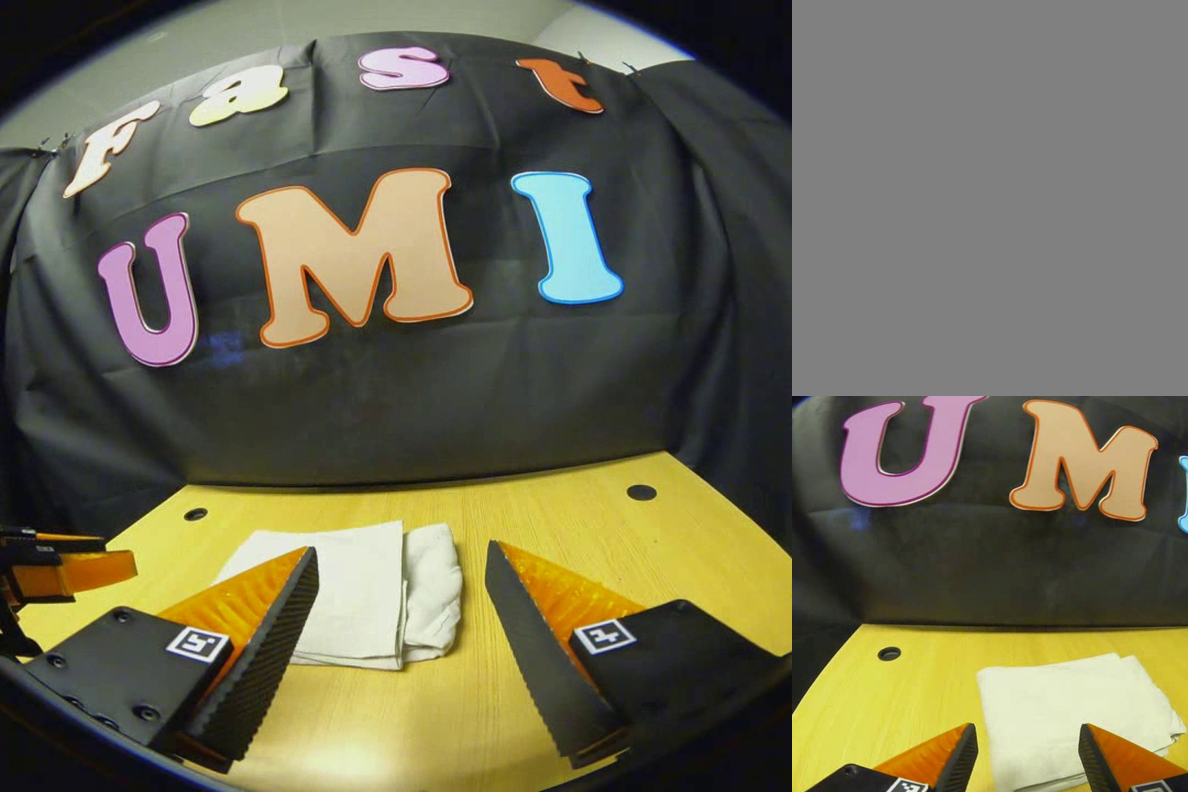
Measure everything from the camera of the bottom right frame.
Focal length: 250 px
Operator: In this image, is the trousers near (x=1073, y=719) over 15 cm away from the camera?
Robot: yes
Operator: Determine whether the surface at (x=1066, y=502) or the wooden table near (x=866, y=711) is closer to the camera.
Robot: wooden table near (x=866, y=711)
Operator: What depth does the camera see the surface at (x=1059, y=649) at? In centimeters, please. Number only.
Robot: 52.1
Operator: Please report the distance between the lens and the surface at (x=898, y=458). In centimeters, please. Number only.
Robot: 39.4
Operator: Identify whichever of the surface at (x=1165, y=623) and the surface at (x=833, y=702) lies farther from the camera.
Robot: surface at (x=1165, y=623)
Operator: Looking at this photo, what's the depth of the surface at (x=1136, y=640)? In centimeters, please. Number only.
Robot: 53.5
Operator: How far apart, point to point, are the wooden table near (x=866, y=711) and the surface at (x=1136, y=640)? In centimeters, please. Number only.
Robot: 63.3
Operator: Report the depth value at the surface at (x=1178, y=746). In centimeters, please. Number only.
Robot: 21.1
